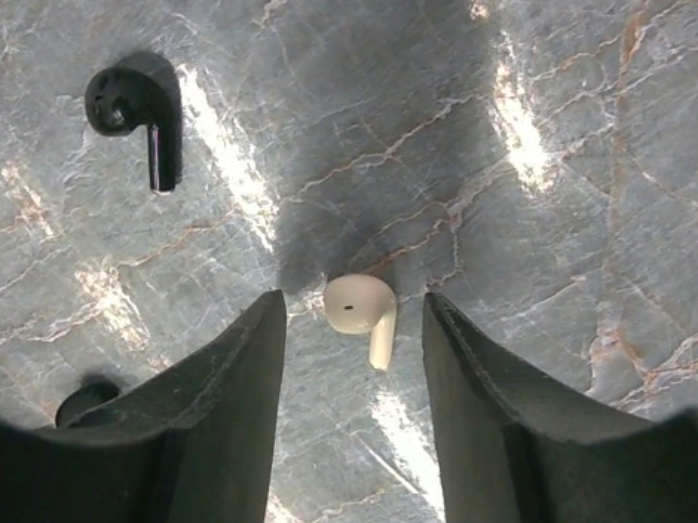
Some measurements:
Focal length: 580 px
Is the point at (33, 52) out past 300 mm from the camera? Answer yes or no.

no

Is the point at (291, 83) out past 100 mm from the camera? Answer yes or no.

yes

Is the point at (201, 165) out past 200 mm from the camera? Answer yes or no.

no

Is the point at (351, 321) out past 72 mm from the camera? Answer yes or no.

yes

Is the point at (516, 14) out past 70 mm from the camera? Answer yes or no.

yes

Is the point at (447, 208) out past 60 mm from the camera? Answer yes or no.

yes

